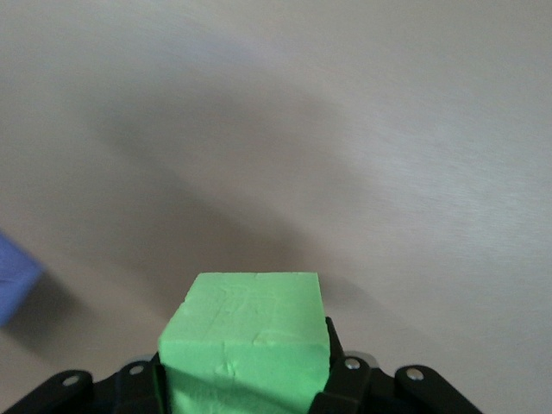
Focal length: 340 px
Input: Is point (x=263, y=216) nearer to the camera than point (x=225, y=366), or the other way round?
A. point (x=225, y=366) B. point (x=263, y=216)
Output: A.
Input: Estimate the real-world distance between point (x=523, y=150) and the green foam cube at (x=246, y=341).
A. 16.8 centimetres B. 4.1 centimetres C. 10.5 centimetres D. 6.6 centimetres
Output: A.
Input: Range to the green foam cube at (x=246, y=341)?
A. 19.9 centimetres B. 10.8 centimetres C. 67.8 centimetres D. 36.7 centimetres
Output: B.
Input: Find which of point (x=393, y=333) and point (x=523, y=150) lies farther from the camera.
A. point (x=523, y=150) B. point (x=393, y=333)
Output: B.
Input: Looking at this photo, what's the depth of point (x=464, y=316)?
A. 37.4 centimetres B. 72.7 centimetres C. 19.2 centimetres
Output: C.
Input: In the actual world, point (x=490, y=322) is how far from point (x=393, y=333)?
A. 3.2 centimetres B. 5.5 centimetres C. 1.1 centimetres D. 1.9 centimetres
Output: B.
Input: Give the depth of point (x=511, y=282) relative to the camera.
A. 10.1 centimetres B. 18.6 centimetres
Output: B.
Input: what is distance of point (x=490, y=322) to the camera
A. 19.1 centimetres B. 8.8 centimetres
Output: A.
